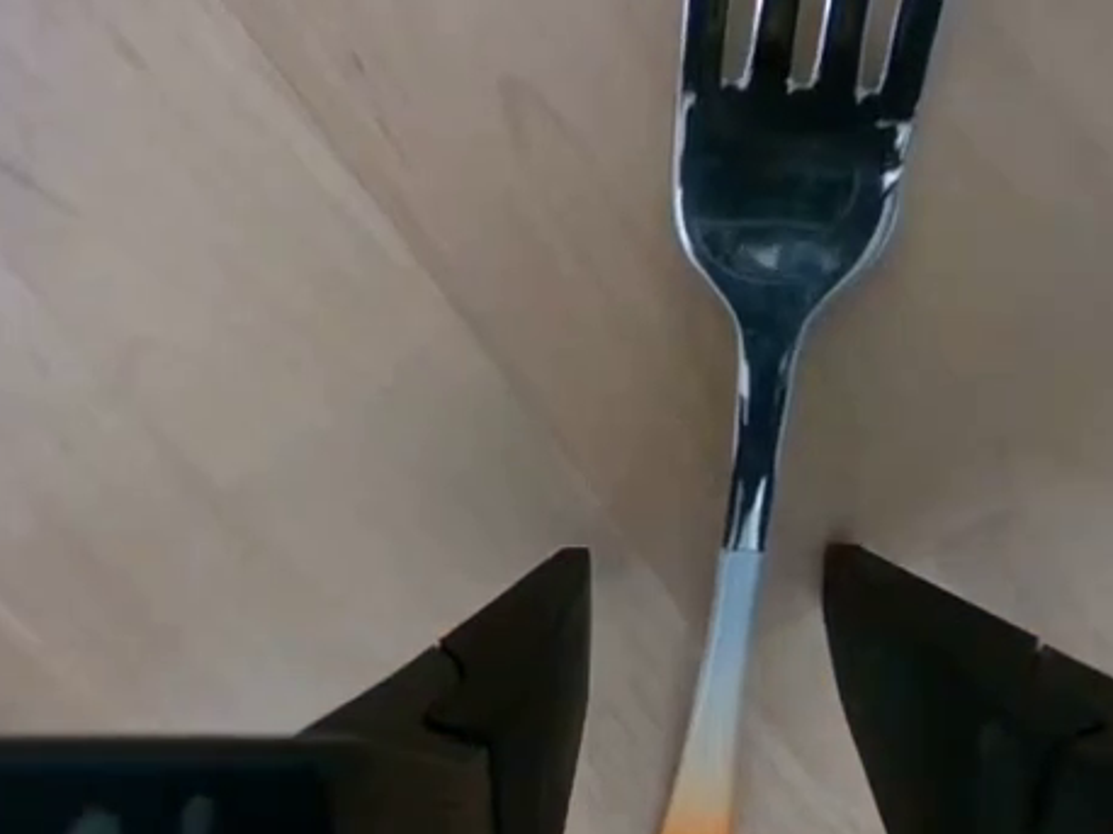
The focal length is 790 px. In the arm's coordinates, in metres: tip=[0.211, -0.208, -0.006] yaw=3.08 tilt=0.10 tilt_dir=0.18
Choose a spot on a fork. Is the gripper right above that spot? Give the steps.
Fork: pixel (781, 220)
Where the gripper would land: (708, 571)
Gap right in the picture: about 0.006 m
Gap up in the picture: about 0.048 m
Picture right, in the arm's axes = (cos(yaw), sin(yaw)) = (cos(3.08), sin(3.08)) = (-0.998, 0.062)
Picture up, in the arm's axes = (-sin(yaw), cos(yaw)) = (-0.062, -0.998)
Move = gap right * picture right + gap up * picture up = 0.006 * (-0.998, 0.062) + 0.048 * (-0.062, -0.998) = (-0.009, -0.048) m
Target = tip + move = (0.211, -0.208) + (-0.009, -0.048) = (0.202, -0.256) m
Length of the move = sqrt((-0.009)^2 + (-0.048)^2) = 0.049 m
Lined up (within 0.02 m)? 0.049 >= 0.02, so no
